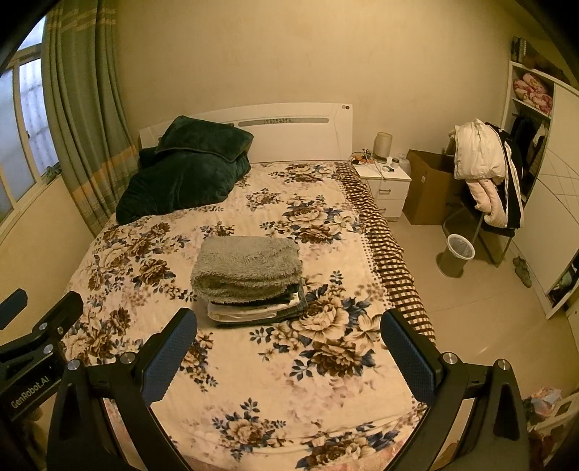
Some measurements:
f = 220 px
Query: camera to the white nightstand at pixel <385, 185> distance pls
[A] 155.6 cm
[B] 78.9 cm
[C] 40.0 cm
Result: [A]
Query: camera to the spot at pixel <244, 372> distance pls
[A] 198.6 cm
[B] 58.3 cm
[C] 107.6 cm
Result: [B]
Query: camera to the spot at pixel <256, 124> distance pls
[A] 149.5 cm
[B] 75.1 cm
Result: [A]
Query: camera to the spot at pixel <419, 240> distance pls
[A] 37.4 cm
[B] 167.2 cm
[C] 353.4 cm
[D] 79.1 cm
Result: [B]
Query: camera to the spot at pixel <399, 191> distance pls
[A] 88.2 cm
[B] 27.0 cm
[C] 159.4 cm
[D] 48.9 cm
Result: [C]
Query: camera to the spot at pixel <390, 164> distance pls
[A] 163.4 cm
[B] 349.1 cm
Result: [A]
